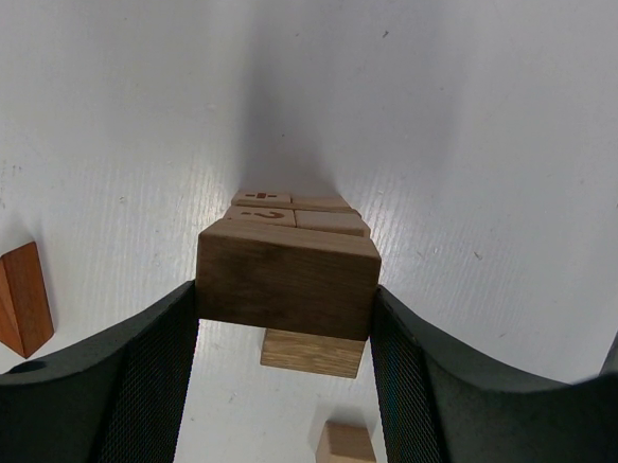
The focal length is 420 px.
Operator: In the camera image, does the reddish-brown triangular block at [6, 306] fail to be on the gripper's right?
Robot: Yes
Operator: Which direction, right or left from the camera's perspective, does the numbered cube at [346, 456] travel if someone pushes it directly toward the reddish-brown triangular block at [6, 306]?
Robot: Left
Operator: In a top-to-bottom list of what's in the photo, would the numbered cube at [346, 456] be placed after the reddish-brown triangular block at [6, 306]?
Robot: Yes
